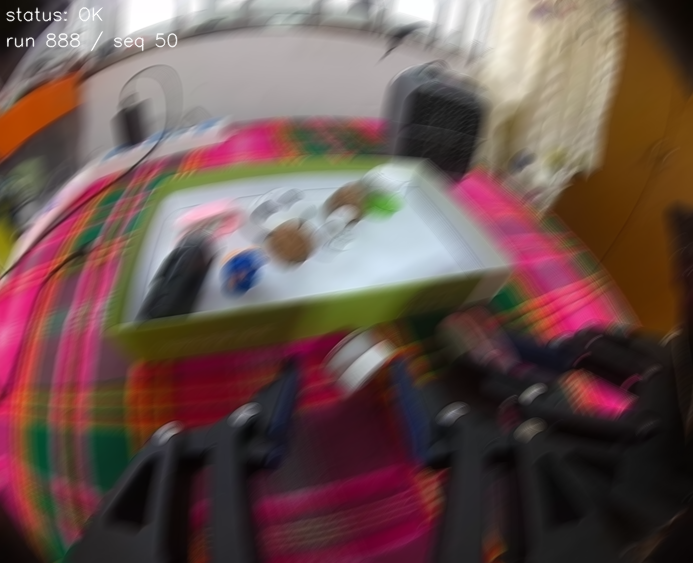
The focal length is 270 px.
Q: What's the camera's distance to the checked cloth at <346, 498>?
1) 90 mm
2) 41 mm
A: 1
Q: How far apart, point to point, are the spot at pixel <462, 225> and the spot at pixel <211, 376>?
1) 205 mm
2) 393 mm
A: 1
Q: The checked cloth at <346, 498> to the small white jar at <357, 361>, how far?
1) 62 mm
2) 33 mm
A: 1
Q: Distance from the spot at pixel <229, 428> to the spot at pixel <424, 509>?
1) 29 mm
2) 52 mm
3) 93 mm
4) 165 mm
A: 3
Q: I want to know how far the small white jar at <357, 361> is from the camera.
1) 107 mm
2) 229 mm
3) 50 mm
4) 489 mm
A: 1
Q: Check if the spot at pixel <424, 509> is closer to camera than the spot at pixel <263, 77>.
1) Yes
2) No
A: 1
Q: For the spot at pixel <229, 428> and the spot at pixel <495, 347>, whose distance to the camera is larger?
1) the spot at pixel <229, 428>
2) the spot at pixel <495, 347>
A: 2
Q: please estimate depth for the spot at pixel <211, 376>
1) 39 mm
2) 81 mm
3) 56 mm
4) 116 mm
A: 4
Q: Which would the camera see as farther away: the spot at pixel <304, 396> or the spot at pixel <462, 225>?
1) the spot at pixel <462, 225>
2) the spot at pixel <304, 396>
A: 1
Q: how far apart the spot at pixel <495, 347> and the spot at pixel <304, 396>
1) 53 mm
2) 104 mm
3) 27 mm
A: 2
